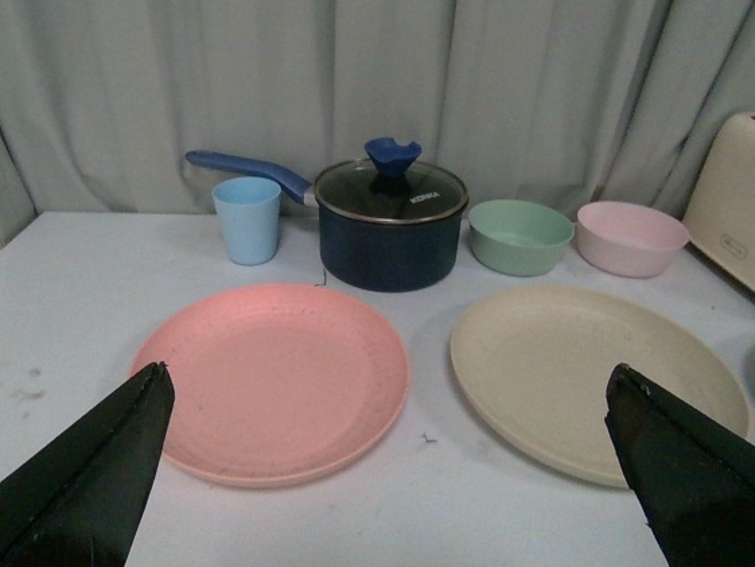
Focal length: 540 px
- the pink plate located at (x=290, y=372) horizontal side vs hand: Left.
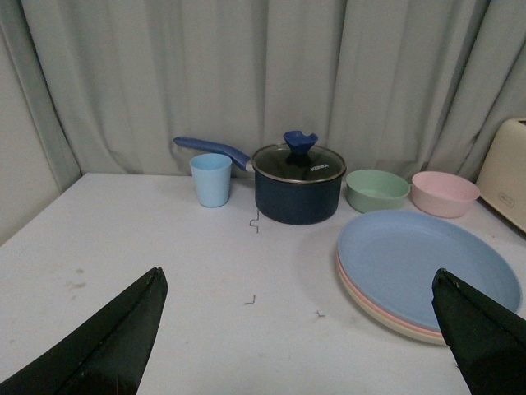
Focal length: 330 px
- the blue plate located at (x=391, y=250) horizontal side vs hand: Right.
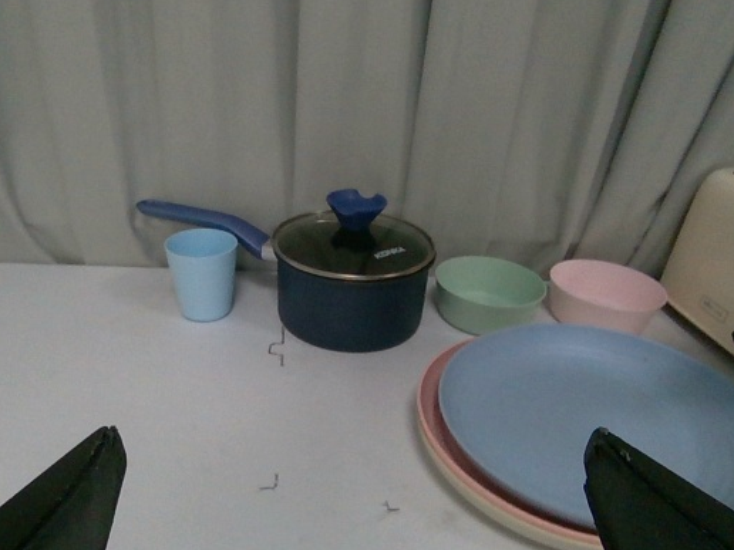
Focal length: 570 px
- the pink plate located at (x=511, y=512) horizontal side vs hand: Right.
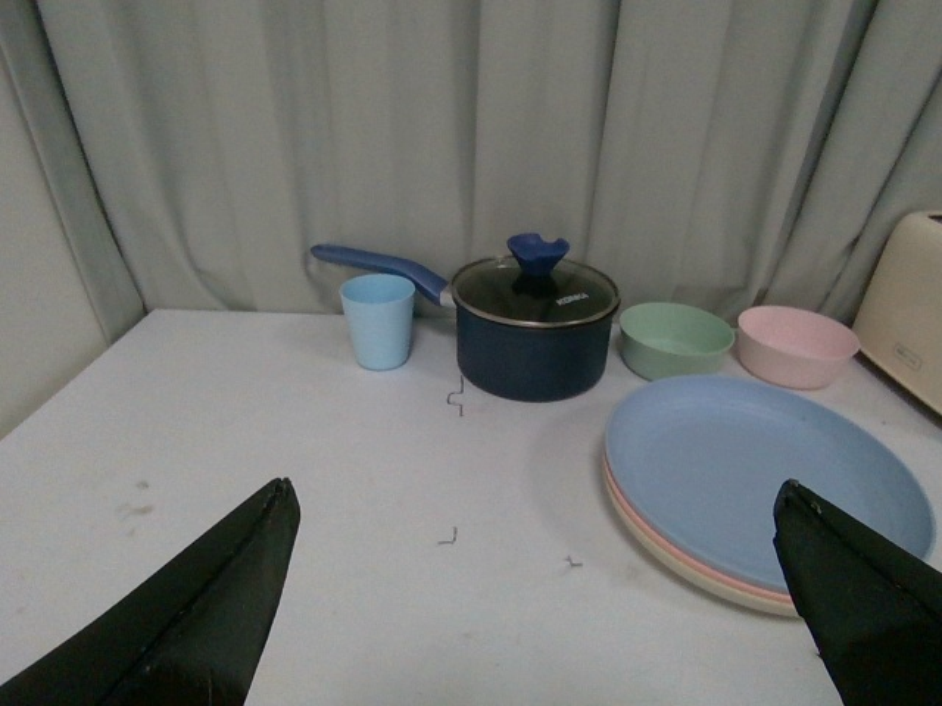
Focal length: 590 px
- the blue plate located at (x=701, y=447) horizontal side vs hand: Right.
